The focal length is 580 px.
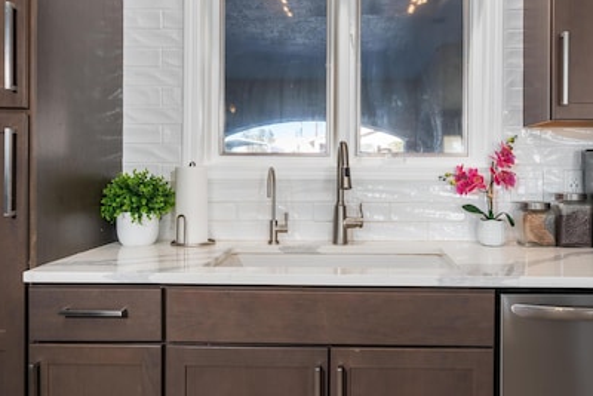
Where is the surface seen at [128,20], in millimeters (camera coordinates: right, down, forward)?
(-664, -709, 2340)

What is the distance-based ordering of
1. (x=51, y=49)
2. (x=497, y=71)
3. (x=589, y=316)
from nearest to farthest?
(x=589, y=316), (x=51, y=49), (x=497, y=71)

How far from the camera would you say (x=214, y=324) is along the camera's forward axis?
1681mm

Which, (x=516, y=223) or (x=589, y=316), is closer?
(x=589, y=316)

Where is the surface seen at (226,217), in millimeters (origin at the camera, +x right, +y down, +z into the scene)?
(-275, 74, 2346)

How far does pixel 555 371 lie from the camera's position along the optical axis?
1.56 metres

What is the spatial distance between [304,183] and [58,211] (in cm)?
88

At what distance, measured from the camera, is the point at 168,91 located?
234cm

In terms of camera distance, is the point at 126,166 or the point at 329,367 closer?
the point at 329,367

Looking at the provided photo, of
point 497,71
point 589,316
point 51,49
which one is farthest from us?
point 497,71

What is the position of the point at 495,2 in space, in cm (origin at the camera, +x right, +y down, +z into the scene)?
(78, -76, 217)

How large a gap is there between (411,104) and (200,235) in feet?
3.20

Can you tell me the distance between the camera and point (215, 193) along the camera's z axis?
7.71 ft

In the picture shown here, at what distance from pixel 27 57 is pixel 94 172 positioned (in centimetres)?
53

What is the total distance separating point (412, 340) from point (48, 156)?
1.21 m

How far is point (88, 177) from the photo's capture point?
82.8 inches

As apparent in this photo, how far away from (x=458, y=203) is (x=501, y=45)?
643mm

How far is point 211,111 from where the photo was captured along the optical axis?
239 centimetres

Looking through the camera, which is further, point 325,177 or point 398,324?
point 325,177

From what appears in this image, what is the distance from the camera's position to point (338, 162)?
7.09ft

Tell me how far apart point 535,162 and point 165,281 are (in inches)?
56.9

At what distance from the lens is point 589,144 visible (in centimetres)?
216

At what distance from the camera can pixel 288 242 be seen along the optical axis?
7.55ft
